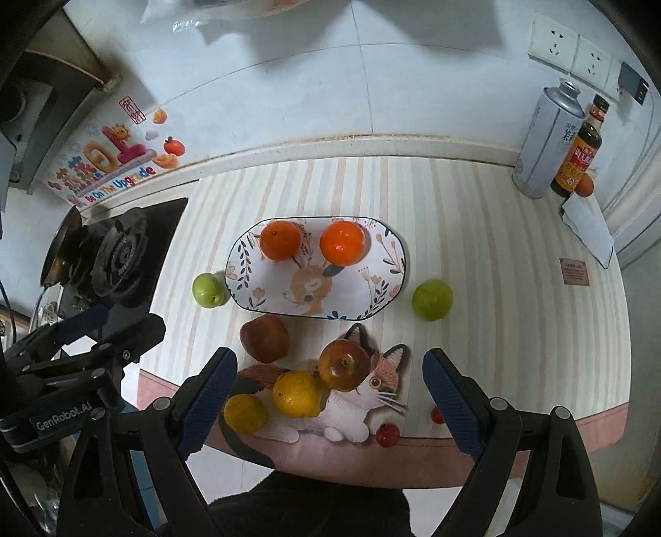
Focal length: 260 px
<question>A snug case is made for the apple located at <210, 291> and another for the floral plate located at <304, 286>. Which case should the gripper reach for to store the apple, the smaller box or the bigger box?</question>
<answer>the smaller box</answer>
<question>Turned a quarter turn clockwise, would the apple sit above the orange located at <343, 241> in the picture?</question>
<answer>yes</answer>
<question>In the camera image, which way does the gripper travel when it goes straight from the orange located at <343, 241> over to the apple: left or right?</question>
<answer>left</answer>
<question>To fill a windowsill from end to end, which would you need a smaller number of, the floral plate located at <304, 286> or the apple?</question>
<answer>the floral plate</answer>
